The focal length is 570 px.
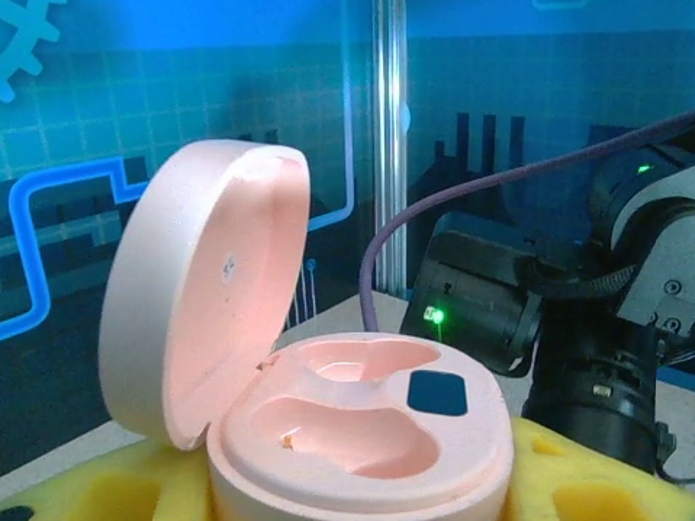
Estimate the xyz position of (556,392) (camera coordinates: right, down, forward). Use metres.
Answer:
(0.094, 0.059, 0.253)

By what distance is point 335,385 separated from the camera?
0.08 m

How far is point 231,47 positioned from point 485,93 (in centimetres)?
35.3

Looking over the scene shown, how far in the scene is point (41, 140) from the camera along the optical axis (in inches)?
21.26

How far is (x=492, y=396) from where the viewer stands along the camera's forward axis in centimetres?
8.0

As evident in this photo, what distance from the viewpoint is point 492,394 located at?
81 mm

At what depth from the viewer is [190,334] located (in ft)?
0.24

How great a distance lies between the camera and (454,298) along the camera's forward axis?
0.27 m

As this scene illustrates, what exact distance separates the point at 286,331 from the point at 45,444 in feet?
1.13

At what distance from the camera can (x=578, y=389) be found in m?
0.25

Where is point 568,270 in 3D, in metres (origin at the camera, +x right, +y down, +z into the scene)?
(0.100, 0.005, 0.254)

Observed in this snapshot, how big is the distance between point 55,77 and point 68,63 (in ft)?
0.07

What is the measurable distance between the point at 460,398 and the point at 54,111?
577 millimetres

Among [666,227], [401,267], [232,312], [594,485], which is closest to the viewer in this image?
[594,485]

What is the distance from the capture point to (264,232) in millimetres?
95

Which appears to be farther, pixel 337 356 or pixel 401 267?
pixel 401 267

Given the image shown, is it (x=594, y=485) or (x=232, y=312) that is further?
(x=232, y=312)

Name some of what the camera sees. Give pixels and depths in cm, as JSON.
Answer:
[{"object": "open pink charging case", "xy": [354, 443], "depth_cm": 7.2}]
